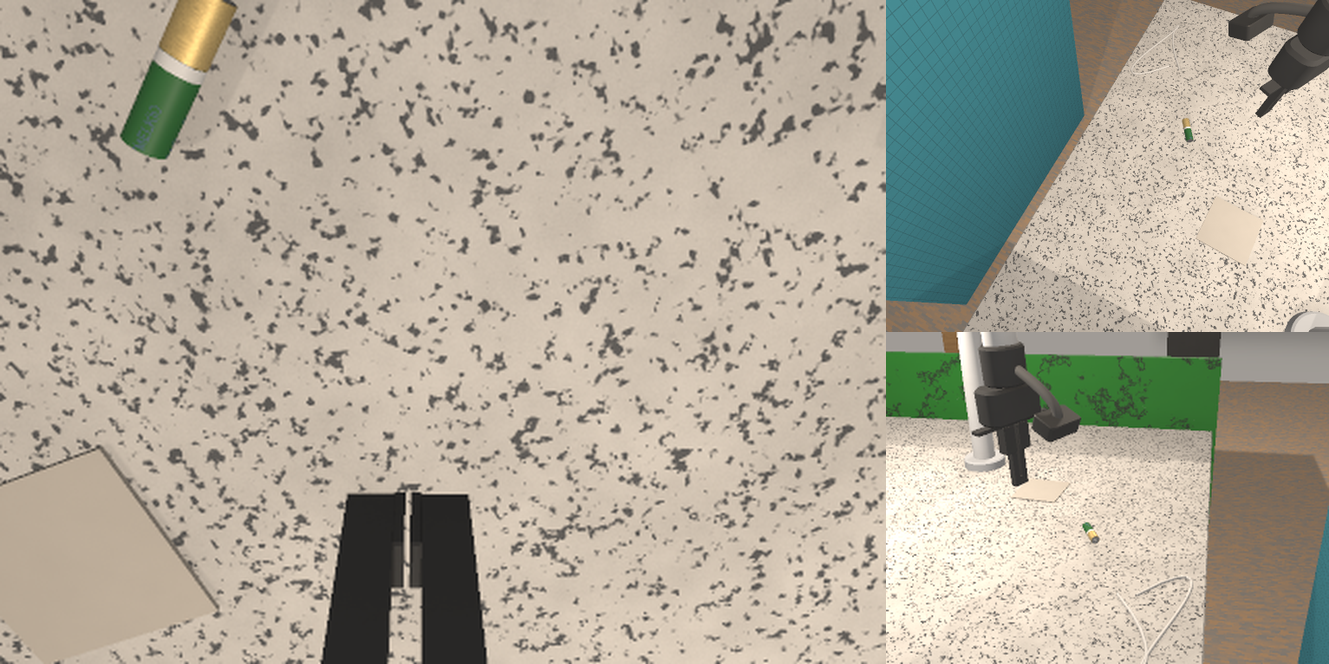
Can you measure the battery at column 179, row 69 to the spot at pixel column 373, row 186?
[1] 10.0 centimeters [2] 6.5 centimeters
[2] 6.5 centimeters
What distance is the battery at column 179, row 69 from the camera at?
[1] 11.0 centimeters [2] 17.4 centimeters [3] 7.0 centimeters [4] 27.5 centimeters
[2] 17.4 centimeters
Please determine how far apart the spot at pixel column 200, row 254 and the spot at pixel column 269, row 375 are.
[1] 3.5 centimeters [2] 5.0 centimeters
[2] 5.0 centimeters
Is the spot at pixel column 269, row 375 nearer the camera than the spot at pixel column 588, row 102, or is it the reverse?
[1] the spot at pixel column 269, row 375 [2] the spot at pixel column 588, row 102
[2] the spot at pixel column 588, row 102
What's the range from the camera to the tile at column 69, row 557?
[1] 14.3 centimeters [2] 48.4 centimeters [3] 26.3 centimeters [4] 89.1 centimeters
[3] 26.3 centimeters
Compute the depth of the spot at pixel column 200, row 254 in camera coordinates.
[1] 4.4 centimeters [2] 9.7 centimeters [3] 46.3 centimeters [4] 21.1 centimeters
[4] 21.1 centimeters
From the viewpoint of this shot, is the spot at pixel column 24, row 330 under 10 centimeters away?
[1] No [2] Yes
[1] No
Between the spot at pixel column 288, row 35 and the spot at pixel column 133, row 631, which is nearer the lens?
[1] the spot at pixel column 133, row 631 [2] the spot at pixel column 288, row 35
[2] the spot at pixel column 288, row 35
